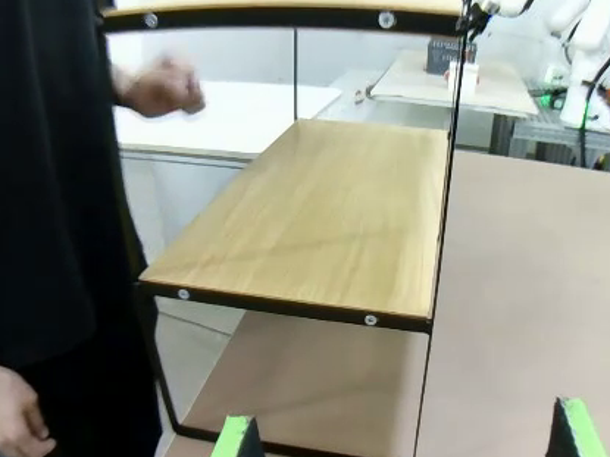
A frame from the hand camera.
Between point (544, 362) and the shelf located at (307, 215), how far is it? approx 0.29 metres
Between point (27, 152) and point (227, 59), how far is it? approx 2.18 metres
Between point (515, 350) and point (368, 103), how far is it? approx 1.77 metres
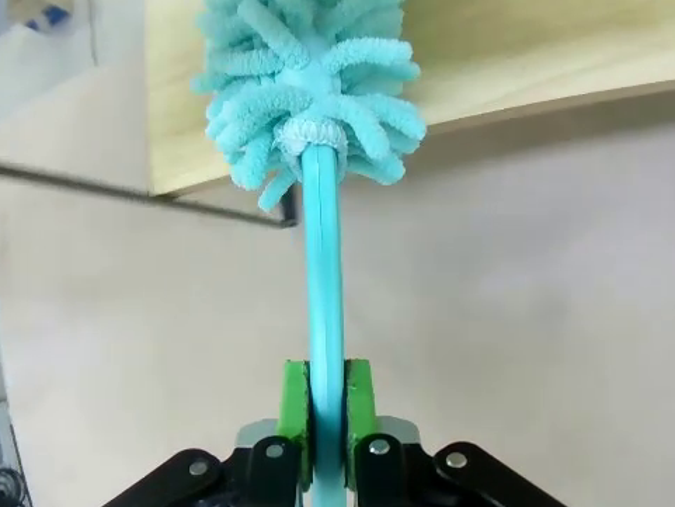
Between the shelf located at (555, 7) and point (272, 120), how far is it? approx 0.13 metres
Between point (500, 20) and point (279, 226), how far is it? approx 0.24 metres
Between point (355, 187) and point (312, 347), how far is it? approx 0.25 metres
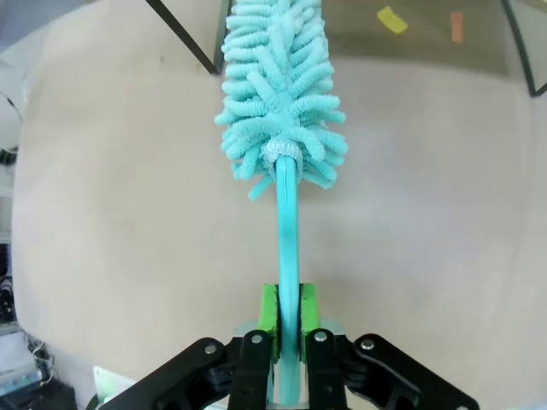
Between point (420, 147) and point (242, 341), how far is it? approx 0.27 metres
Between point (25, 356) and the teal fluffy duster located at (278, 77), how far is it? approx 2.17 metres
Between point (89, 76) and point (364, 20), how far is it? approx 0.40 metres
